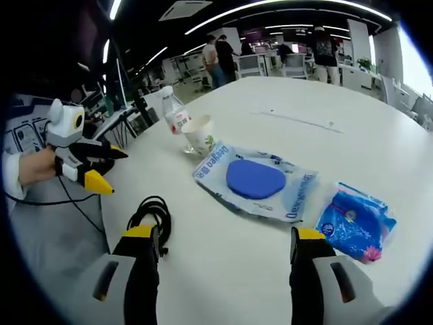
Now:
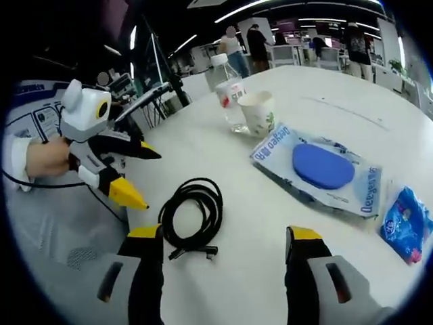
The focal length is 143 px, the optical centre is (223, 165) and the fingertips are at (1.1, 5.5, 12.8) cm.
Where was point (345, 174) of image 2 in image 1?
[275, 184]
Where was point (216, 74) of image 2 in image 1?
[165, 104]
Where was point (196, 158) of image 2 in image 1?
[152, 178]
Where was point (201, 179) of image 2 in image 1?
[154, 196]
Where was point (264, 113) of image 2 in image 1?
[203, 137]
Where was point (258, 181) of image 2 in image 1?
[198, 196]
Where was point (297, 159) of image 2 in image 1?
[230, 175]
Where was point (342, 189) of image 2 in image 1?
[270, 198]
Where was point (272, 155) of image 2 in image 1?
[210, 172]
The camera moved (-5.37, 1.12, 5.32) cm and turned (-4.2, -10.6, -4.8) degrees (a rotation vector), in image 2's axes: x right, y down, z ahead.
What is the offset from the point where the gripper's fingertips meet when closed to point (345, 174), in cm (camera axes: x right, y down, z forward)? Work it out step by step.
In image 1: (275, 184)
Lens distortion: too large to triangulate
Depth by eye: about 14.8 cm
Right of the camera: about 17.4 cm
Down from the camera: about 1.3 cm
From the fingertips = (right, down, depth) - fingertips = (17.4, 1.3, 14.8) - (1.1, 5.5, 12.8) = (16.3, -4.2, 2.0) cm
Between the fingers? no
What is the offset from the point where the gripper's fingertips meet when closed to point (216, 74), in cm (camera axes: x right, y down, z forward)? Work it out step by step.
In image 1: (165, 104)
Lens distortion: too large to triangulate
Depth by eye: about 24.0 cm
Right of the camera: about -1.3 cm
Down from the camera: about -17.8 cm
From the fingertips = (right, down, depth) - fingertips = (-1.3, -17.8, 24.0) - (1.1, 5.5, 12.8) = (-2.4, -23.3, 11.2) cm
Between the fingers? no
